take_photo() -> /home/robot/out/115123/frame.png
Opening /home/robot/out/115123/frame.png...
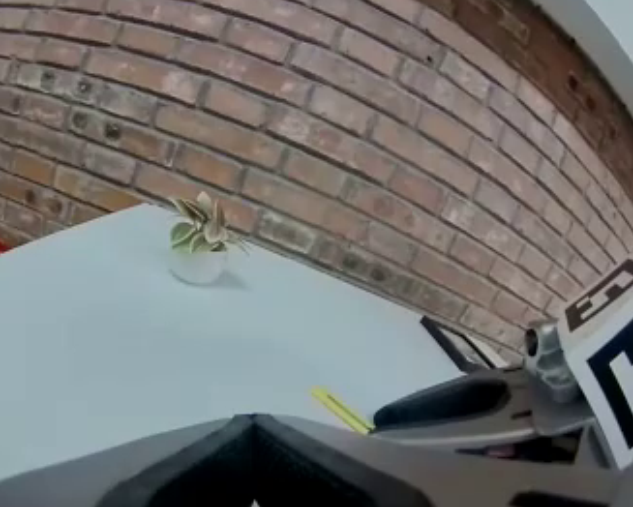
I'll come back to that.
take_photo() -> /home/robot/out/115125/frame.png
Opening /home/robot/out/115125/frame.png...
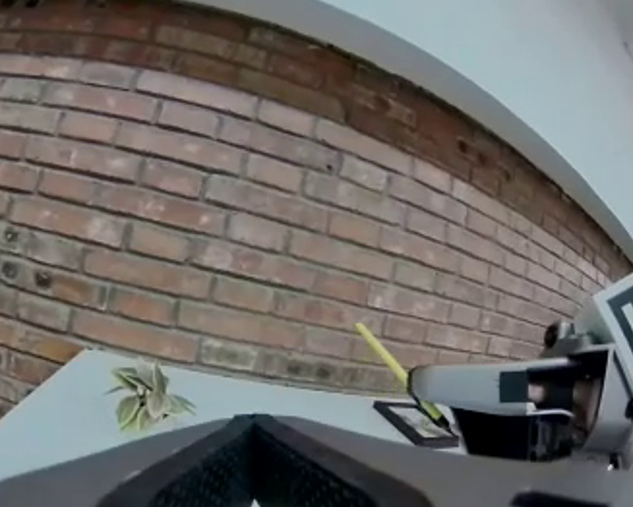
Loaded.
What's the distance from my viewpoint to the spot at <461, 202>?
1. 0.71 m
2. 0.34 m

1. 0.71 m

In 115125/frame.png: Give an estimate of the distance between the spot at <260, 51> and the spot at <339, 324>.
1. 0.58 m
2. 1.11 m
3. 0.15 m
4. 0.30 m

1. 0.58 m

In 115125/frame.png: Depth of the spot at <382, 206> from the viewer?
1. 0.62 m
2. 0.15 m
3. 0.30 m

1. 0.62 m

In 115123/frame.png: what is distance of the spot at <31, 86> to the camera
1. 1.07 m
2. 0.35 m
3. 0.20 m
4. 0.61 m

2. 0.35 m

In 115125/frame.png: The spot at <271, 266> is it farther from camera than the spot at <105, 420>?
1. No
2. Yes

2. Yes

